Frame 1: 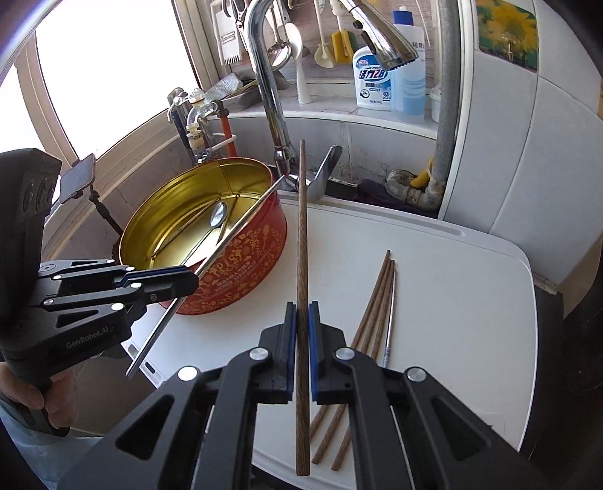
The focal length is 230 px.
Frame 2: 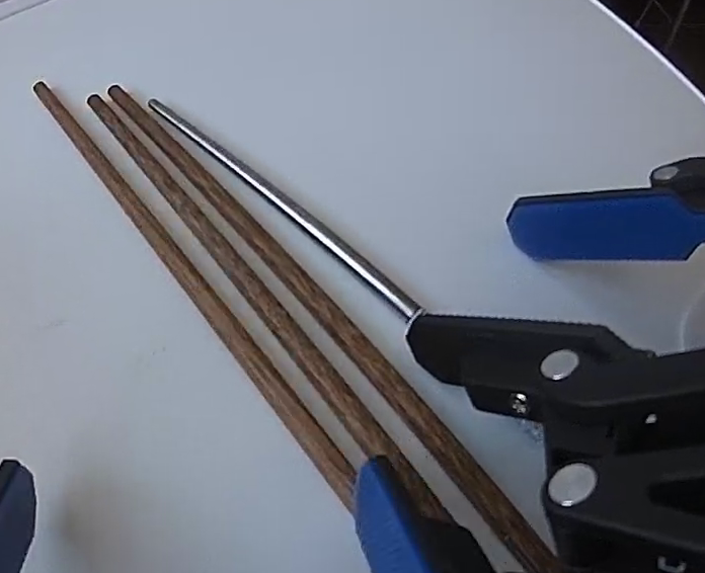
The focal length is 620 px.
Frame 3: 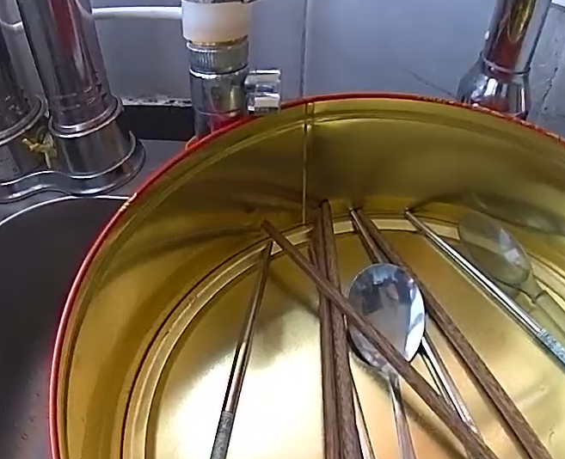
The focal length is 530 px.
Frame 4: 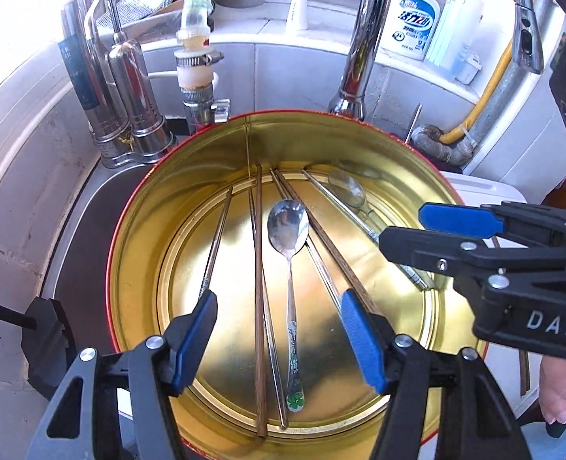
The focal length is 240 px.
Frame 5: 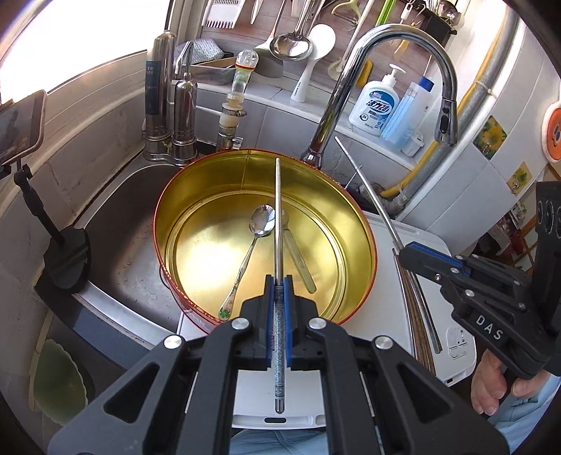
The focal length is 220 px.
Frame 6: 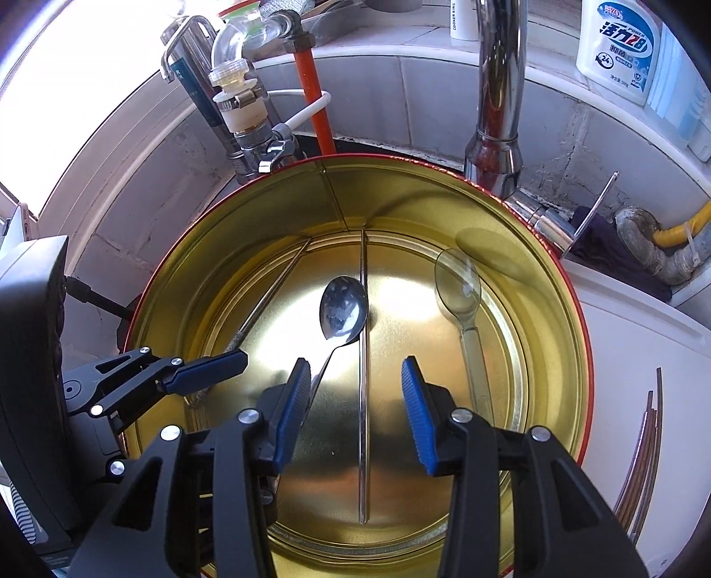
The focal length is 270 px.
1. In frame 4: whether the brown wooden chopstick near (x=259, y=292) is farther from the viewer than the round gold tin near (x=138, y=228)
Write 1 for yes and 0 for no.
1
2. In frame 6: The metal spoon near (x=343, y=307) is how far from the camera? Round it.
approx. 19 cm
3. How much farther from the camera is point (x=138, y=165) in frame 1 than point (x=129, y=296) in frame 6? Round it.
17 cm
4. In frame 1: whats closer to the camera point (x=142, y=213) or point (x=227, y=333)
point (x=227, y=333)
